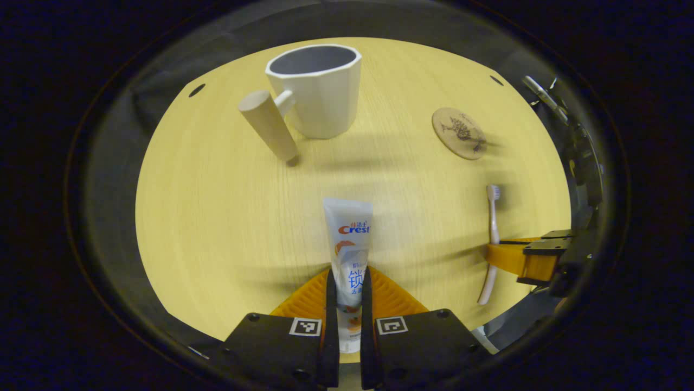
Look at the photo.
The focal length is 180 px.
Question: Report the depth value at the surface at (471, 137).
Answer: 19.7 cm

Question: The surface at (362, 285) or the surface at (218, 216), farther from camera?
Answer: the surface at (218, 216)

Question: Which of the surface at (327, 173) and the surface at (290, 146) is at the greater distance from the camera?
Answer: the surface at (327, 173)

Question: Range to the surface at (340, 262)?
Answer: 11.9 cm

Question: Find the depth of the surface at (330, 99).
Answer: 12.5 cm

